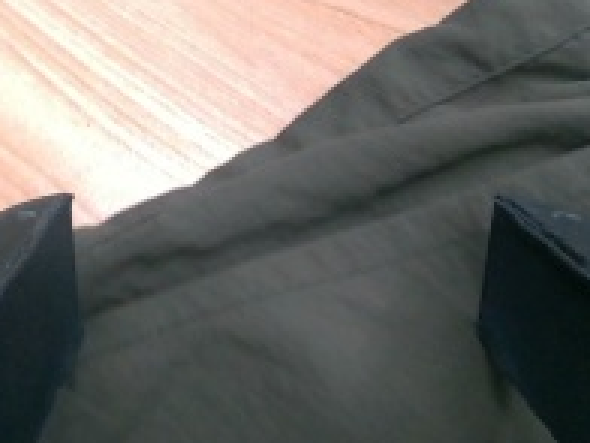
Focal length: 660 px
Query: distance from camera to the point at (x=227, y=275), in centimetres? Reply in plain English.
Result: Somewhere near 10.2 cm.
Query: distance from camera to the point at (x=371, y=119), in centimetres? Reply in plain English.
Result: Somewhere near 12.9 cm.
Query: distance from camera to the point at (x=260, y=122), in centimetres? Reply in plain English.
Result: Somewhere near 13.6 cm.
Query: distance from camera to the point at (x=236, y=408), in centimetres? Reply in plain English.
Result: Somewhere near 9.2 cm.
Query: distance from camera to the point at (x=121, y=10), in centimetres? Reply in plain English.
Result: Somewhere near 15.1 cm.
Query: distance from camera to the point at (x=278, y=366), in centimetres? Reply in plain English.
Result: Somewhere near 9.3 cm.
